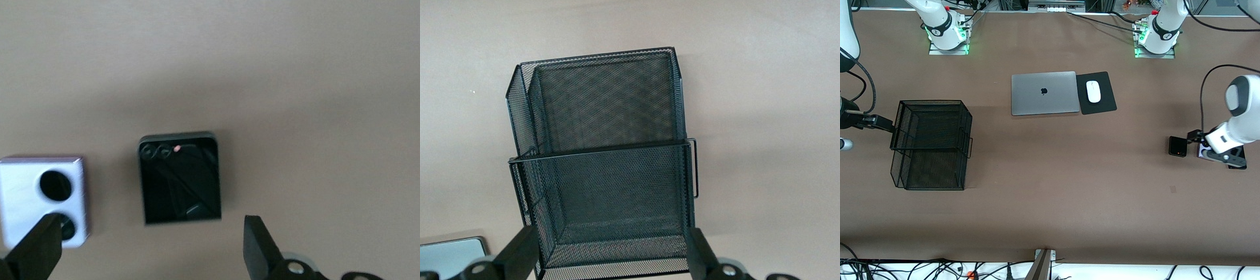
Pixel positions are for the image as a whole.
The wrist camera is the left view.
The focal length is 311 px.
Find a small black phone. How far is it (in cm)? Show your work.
Pixel: (180, 178)
Opposite edges: (176, 134), (182, 222)
Apparent size = sqrt((182 - 176)**2 + (222 - 134)**2) = 88 px
Real size ~ 8.0 cm
Depth = focal length * real size / apparent size = 311 * 8.0 / 88 = 28.3 cm
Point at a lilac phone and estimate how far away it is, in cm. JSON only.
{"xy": [41, 198], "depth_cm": 27.8}
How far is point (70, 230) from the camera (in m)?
0.28
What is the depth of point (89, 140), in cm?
28.4
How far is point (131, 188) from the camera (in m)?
0.29
